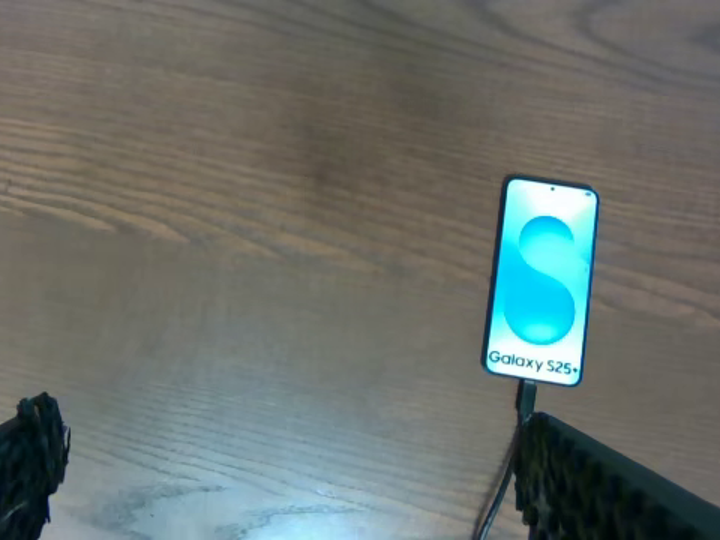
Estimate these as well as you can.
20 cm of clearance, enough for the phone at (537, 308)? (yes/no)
yes
